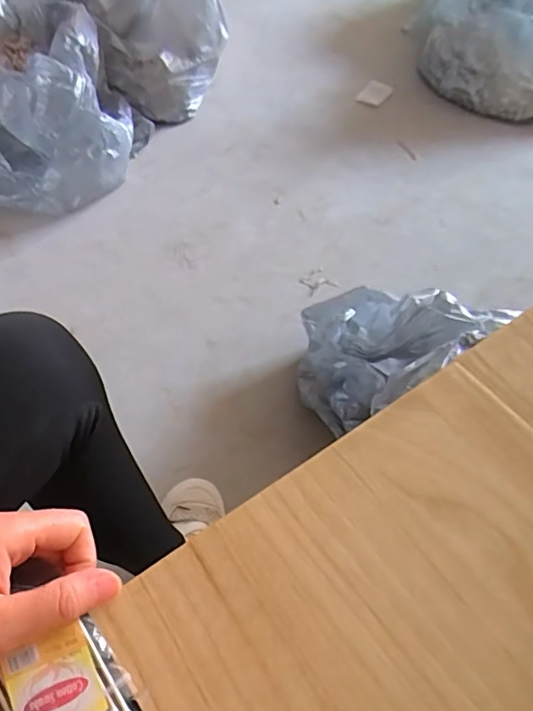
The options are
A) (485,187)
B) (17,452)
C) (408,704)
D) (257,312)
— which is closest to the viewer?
(408,704)

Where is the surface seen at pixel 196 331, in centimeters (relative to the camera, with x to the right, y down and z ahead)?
(-13.7, -3.8, 95.7)

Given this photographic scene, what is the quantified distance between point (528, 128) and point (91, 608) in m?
1.464

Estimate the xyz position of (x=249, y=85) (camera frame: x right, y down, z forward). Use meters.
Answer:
(-0.069, -0.680, 1.462)

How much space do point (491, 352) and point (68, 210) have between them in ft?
3.166

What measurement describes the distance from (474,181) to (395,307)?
0.645 metres

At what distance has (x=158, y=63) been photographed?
1219 millimetres

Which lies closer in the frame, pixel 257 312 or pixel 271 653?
pixel 271 653

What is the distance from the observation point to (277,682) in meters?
0.226

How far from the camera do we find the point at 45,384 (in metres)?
0.324

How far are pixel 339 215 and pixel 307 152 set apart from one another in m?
0.201

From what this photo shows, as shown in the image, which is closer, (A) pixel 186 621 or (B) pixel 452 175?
(A) pixel 186 621

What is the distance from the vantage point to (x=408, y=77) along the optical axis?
1.461 meters

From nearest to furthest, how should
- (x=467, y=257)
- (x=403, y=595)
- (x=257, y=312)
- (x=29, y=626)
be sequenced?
1. (x=29, y=626)
2. (x=403, y=595)
3. (x=257, y=312)
4. (x=467, y=257)

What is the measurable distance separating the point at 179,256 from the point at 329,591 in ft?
2.984

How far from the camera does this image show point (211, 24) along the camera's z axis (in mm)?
1257

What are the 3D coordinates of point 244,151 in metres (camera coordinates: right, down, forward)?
(-0.068, -0.450, 1.263)

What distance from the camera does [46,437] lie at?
313 mm

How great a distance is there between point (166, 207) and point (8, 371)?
0.886m

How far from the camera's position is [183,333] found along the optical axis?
3.122 ft

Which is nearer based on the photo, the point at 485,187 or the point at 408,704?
the point at 408,704

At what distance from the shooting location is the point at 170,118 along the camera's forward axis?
1269 mm

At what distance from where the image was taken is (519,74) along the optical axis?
135.2cm
